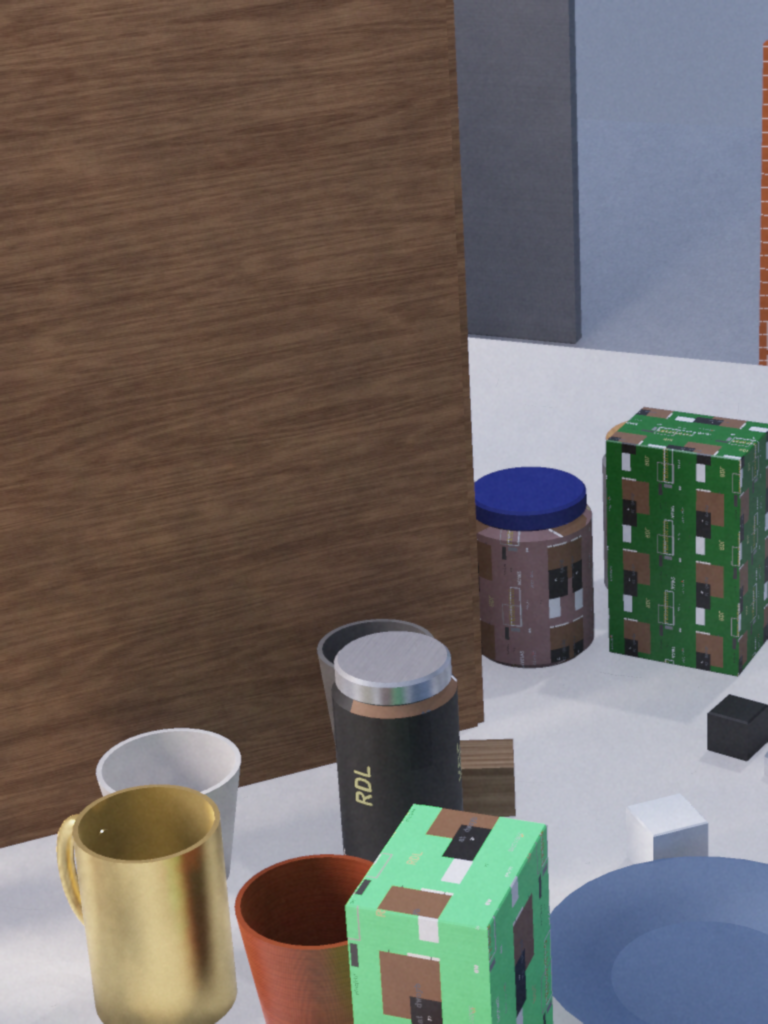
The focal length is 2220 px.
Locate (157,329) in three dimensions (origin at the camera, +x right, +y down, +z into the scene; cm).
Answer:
(-13.1, -10.6, 128.2)

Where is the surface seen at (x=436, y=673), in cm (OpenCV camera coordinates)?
(3.0, 9.1, 124.8)

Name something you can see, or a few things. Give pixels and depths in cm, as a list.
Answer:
- mug [152, 904]: 114.9 cm
- block [665, 830]: 127.8 cm

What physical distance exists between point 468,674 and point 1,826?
317 millimetres

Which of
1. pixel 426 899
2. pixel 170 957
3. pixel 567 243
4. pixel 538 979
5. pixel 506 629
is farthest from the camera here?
pixel 567 243

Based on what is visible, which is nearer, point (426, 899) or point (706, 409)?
point (426, 899)

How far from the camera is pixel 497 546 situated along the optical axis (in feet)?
4.934

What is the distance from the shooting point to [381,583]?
1.403m

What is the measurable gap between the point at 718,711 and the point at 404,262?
35.3 cm

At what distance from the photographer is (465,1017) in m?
1.012

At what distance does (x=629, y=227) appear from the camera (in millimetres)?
5032

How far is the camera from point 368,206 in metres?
1.305

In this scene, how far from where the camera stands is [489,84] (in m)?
4.199

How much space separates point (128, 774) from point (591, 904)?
0.288 m

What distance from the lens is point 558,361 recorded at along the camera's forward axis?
209.6 centimetres

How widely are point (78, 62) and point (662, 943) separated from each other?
22.91 inches

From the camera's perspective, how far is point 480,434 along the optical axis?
1940mm

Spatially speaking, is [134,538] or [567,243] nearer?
[134,538]
